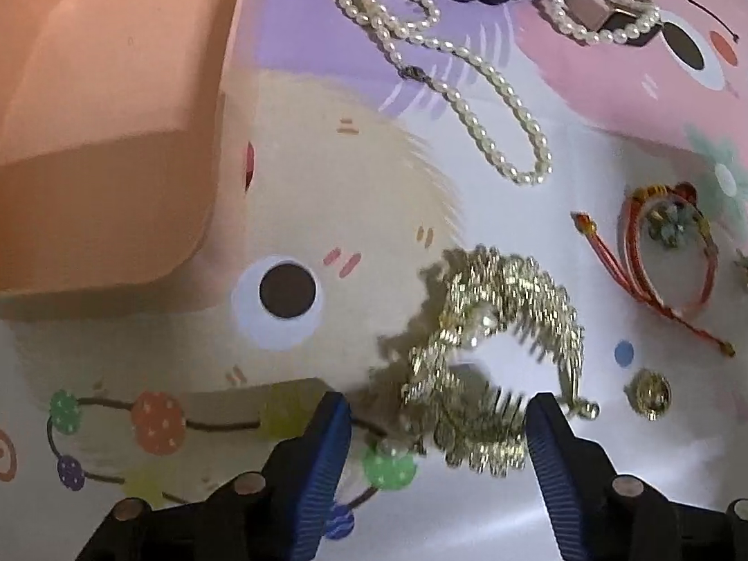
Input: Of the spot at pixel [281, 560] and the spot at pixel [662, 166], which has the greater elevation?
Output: The spot at pixel [281, 560]
